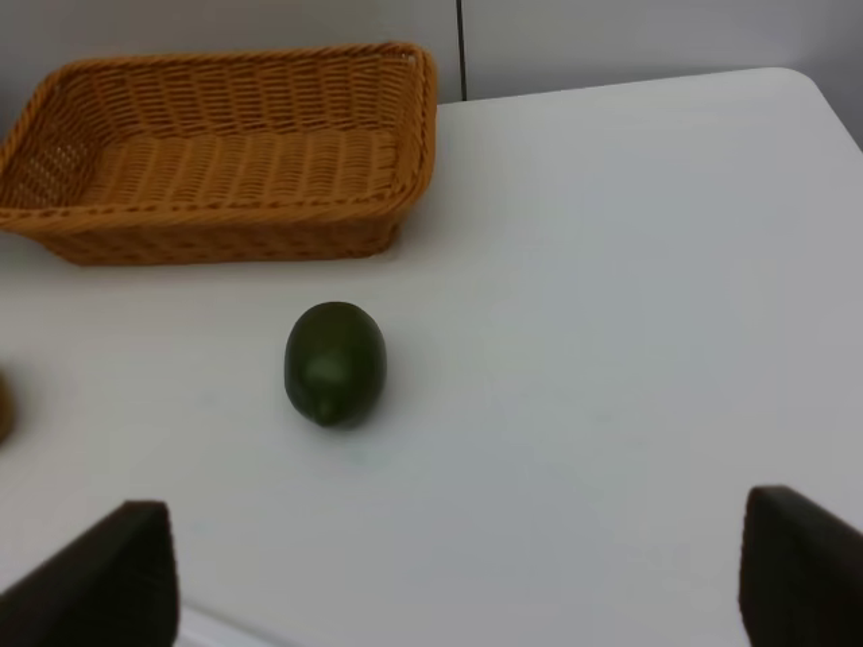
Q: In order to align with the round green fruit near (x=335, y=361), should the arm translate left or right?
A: left
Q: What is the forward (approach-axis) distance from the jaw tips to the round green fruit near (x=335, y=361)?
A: about 279 mm
